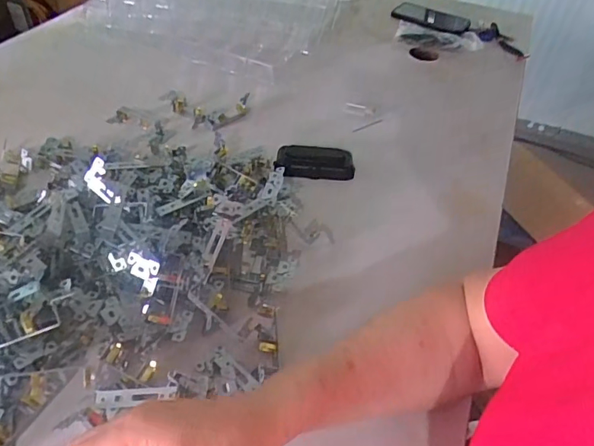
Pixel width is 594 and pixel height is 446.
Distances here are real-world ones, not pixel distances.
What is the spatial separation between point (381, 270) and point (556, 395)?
29.7 cm

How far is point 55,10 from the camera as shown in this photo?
236.8 centimetres

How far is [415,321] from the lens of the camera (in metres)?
0.374

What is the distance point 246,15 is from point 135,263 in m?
0.560

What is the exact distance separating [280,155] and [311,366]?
37.8 cm

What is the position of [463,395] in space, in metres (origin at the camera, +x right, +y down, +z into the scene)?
(0.147, 0.152, 0.416)

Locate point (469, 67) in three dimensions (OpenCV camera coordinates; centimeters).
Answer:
(34.0, -30.7, 92.9)

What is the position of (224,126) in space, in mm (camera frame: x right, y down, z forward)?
(-111, -148, 724)

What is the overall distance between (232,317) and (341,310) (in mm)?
113

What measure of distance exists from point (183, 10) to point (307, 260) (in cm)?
53.5

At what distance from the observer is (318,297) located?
20.00 inches

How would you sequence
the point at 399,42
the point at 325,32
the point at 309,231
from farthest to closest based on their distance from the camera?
the point at 399,42 → the point at 325,32 → the point at 309,231

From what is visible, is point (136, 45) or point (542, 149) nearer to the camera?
point (136, 45)

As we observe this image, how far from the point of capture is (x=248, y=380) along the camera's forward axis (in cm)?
41.0

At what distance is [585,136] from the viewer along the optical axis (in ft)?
6.918

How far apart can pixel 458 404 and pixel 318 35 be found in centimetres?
66.4

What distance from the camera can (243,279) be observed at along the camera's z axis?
52.0 centimetres

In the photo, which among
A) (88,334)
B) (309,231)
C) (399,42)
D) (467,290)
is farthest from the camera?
(399,42)

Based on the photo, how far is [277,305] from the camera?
494mm

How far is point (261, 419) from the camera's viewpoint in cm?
29.3

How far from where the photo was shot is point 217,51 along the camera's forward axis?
0.871 metres

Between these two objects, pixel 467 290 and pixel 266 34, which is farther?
pixel 266 34

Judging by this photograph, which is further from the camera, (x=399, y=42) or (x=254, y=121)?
(x=399, y=42)
